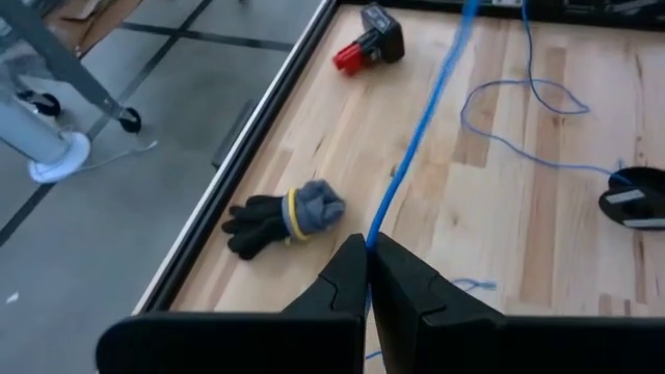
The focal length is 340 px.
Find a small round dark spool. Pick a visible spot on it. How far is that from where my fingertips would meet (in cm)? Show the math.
Where the fingertips would meet: pixel (365, 248), depth ≈ 11.0 cm
Small round dark spool: pixel (631, 203), depth ≈ 35.0 cm
Forward = object depth − fingertip depth = 35.0 − 11.0 = 24.0 cm
Right of the fingertips ≈ 30.2 cm
Down from the fingertips ≈ -0.5 cm
Distance = √(forward² + right² + down²) = √(24.0² + 30.2² + (-0.5)²) = 38.6 cm
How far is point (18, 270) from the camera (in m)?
1.386
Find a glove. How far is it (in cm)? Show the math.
Position in the image: (275, 218)
Edge pixels: (231, 234), (338, 197)
Span in pixels = √((338 − 231)² + (234 − 197)²) = 113 px
True span ≈ 13.8 cm
Depth = focal length × true span / span in pixels = 340 × 13.8 / 113 = 41.5 cm
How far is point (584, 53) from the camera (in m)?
0.519
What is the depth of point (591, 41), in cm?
53.0
